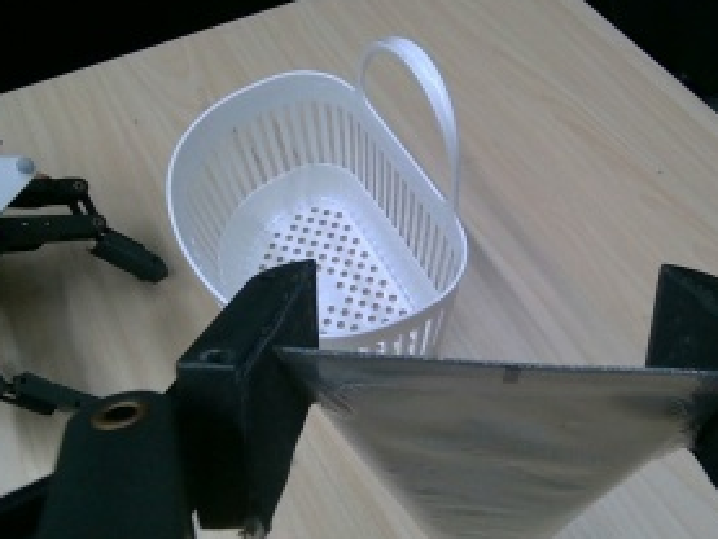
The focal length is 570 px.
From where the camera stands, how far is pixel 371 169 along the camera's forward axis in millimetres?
332

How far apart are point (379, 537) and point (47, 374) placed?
0.675 feet

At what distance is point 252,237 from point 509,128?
0.681ft

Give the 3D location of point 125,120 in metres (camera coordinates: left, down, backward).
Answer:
(0.170, -0.110, -0.436)

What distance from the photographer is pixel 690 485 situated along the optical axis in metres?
0.286

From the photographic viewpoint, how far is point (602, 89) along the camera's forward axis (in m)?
0.437

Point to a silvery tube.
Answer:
(504,444)

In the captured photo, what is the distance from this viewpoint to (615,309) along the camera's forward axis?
1.114 feet

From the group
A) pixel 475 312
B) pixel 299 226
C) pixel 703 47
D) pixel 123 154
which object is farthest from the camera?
pixel 703 47

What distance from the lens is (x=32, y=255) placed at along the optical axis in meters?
0.380

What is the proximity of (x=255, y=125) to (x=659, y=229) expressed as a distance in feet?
0.900

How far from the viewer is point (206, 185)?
0.311 metres

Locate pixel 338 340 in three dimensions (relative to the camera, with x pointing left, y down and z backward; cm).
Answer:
(0.8, 2.9, -23.2)

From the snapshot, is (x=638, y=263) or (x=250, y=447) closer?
(x=250, y=447)

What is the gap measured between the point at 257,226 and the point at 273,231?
0.011m

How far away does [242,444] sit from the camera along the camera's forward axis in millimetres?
71

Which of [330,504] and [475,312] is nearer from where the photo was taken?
[330,504]

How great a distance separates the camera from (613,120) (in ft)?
1.376
